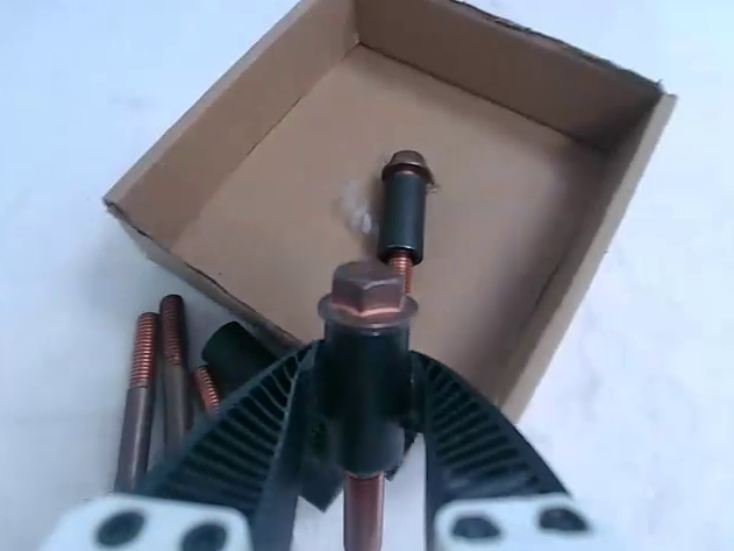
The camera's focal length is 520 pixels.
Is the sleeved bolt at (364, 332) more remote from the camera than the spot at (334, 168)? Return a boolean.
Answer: False
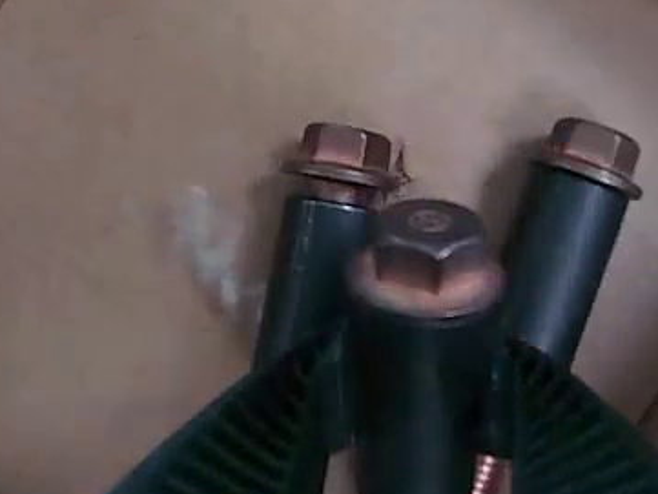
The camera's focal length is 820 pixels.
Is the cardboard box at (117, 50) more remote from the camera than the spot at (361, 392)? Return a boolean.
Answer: True
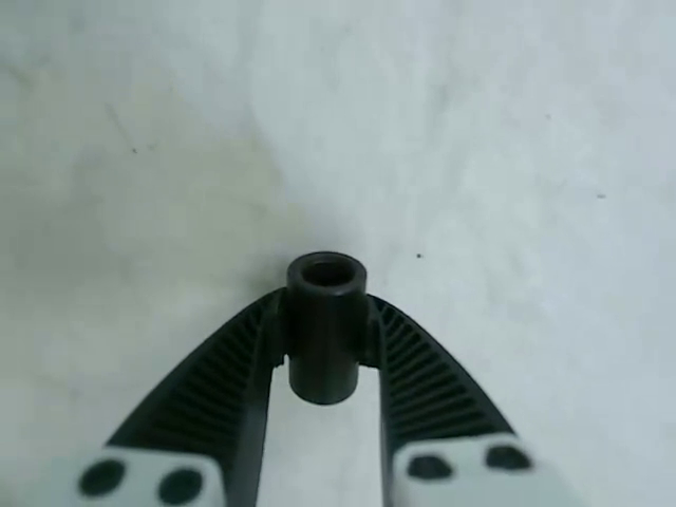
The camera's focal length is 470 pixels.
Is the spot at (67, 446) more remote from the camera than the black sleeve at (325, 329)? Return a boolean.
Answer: True
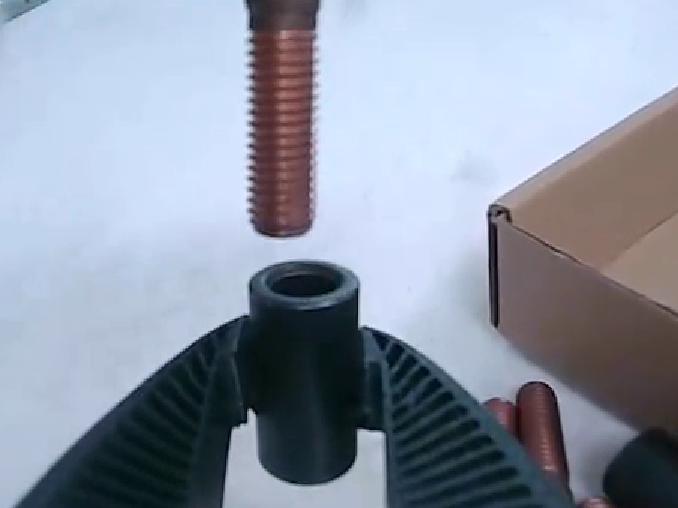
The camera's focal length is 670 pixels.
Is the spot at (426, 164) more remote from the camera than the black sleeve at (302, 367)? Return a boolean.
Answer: True
